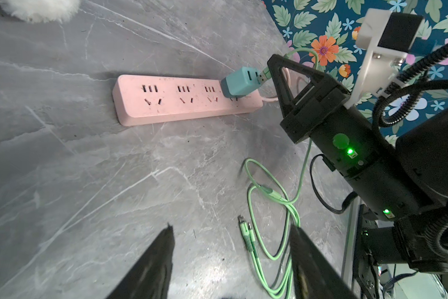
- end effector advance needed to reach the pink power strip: 6 inches
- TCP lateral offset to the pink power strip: Left 3 inches
